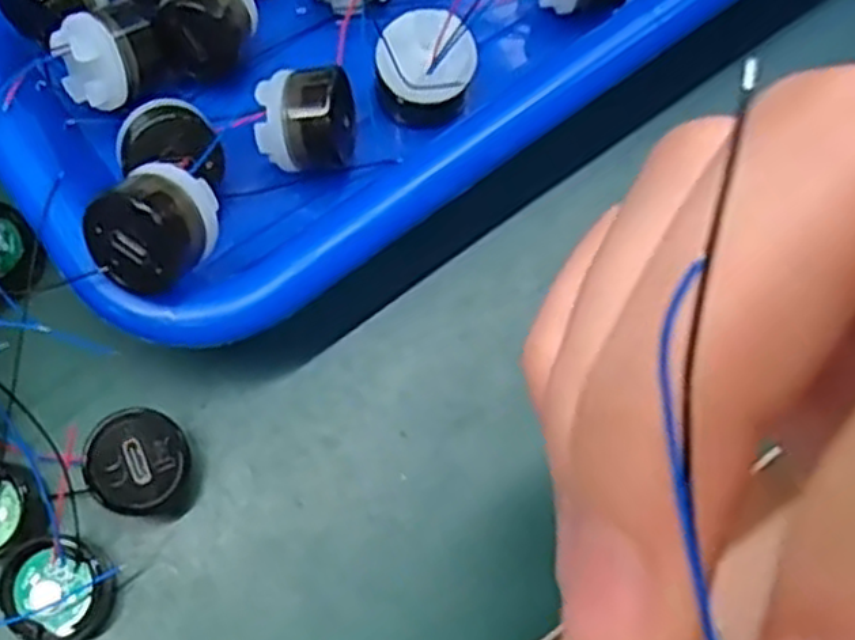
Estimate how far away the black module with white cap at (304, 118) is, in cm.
20.9
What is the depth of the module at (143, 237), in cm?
18.0
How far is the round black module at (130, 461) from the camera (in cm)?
19.8
